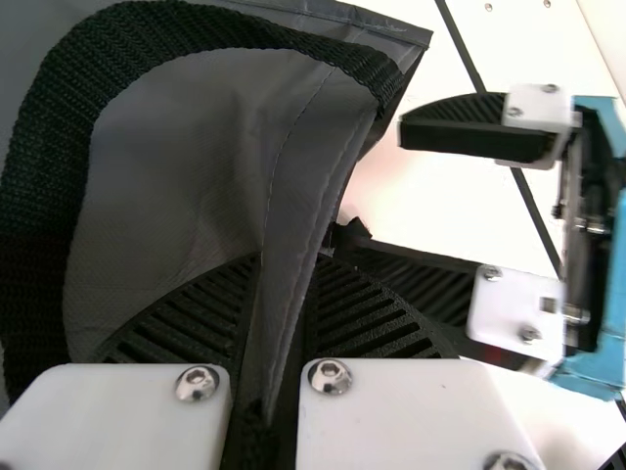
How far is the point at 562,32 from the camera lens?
0.576 m

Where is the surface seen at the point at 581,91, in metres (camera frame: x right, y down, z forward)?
(0.399, -0.204, 0.561)

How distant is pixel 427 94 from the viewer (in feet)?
1.448

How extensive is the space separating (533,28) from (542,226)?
0.301 metres

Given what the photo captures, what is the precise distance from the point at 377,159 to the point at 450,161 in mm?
98

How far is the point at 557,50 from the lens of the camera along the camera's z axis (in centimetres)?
56.1

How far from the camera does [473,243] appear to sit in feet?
1.380

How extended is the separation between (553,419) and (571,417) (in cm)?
2.9

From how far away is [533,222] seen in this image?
46.6cm

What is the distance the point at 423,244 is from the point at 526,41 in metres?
0.370

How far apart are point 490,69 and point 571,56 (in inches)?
7.28

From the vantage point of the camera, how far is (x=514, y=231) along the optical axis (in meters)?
0.450

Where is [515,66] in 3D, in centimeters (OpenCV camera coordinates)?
(27.8, -22.2, 51.7)

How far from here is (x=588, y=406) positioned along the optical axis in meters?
0.432

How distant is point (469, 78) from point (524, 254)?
22.6cm

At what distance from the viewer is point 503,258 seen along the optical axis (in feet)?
1.421

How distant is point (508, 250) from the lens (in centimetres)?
43.8

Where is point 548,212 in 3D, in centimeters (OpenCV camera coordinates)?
(30.0, -2.0, 48.2)
